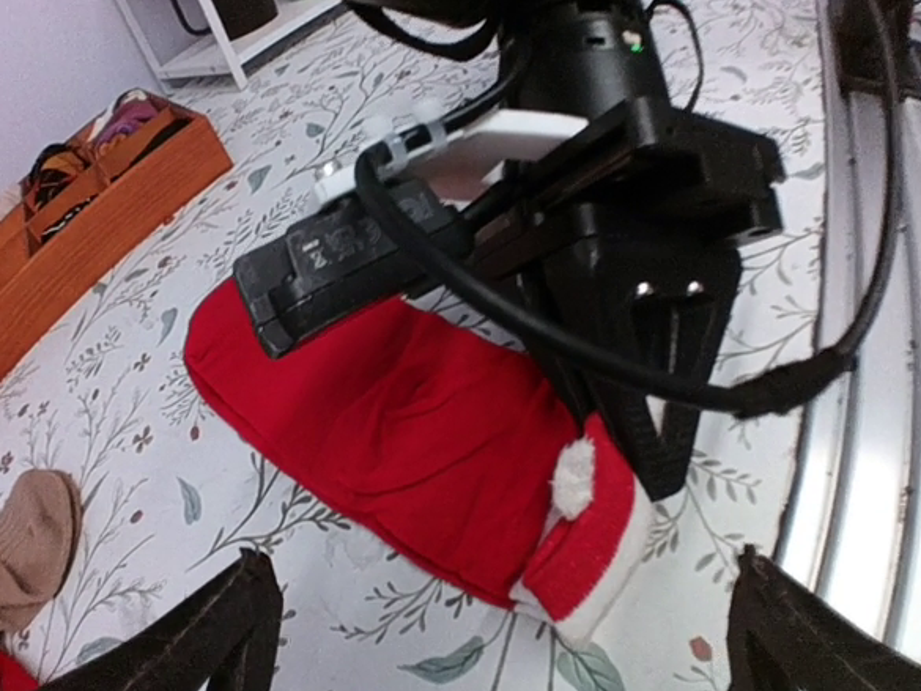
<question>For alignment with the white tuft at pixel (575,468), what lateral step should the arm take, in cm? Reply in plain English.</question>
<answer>The left/right displacement of the white tuft at pixel (575,468) relative to the tool tip is 2.0 centimetres to the right.</answer>
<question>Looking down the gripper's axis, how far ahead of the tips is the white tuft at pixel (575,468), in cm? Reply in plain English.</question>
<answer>In the gripper's forward direction, the gap from the tips to the white tuft at pixel (575,468) measures 4.8 centimetres.</answer>
